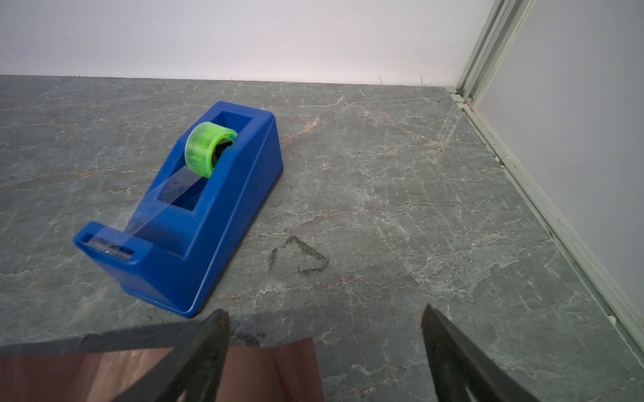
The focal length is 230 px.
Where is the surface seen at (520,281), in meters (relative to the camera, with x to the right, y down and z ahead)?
(0.158, 0.067, 0.183)

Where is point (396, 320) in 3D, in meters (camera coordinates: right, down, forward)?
(0.051, 0.085, 0.162)

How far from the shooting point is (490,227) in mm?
214

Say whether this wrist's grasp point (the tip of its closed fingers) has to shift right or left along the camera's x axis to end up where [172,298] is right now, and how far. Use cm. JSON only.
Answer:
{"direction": "left", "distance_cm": 9.1}

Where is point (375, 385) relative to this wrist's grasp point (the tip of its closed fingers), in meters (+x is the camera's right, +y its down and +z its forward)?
(0.031, 0.060, 0.044)

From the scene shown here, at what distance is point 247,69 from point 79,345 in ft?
1.234

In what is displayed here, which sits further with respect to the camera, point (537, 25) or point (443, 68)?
point (443, 68)

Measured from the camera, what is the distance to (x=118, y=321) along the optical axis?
6.08 inches

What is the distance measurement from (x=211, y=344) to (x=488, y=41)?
0.491 meters

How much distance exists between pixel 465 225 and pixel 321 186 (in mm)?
143

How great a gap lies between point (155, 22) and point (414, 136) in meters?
0.415

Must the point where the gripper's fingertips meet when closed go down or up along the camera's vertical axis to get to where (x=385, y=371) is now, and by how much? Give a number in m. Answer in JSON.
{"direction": "down", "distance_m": 0.056}

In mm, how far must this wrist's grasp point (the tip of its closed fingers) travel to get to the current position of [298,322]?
74

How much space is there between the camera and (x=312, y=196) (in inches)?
8.93

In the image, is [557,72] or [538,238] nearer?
[538,238]

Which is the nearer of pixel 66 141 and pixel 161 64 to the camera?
pixel 66 141

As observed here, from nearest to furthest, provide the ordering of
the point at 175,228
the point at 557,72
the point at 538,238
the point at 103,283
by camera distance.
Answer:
the point at 175,228, the point at 103,283, the point at 538,238, the point at 557,72

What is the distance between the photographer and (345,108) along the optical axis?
330mm

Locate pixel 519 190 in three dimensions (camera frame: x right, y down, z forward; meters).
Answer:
(0.213, -0.004, 0.248)

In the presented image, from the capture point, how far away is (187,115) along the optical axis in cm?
30.8

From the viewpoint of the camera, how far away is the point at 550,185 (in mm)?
241

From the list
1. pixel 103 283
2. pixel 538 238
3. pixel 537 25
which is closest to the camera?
pixel 103 283

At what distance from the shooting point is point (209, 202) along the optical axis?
149 millimetres

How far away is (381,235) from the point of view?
203 mm

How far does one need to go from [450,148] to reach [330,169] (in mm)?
158

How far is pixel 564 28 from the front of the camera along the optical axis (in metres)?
0.260

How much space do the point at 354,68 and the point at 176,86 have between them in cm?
29.2
